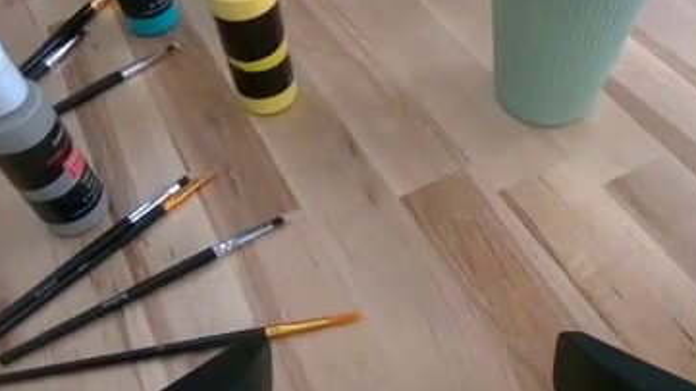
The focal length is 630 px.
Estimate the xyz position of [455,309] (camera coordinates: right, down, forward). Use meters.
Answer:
(0.048, 0.051, 0.273)

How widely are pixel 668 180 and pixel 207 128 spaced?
24.6 centimetres

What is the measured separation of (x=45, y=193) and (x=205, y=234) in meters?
0.075

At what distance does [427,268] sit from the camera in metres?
0.288

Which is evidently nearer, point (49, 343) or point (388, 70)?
point (49, 343)

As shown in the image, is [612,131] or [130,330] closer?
[130,330]

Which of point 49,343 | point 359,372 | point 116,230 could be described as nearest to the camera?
point 359,372

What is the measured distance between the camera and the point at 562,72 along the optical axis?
30.1 cm

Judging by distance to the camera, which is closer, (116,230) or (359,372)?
(359,372)

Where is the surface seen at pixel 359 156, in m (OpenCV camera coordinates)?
(0.006, -0.020, 0.335)

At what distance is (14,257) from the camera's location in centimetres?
31.5

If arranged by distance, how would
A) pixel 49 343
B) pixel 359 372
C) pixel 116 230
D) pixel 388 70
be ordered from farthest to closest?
pixel 388 70, pixel 116 230, pixel 49 343, pixel 359 372

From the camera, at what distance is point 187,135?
1.174 ft

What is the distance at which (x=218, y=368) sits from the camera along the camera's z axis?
8.8 centimetres

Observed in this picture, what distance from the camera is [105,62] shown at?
15.96 inches

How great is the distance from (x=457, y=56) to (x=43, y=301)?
0.261m

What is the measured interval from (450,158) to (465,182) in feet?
0.056

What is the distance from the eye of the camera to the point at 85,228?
318mm

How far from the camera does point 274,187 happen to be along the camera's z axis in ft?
1.074

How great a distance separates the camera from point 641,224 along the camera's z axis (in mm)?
292

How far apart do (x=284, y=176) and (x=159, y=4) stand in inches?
6.15

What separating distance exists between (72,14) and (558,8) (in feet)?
1.078

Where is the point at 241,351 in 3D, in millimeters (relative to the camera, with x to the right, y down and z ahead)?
(-16, 24, 95)
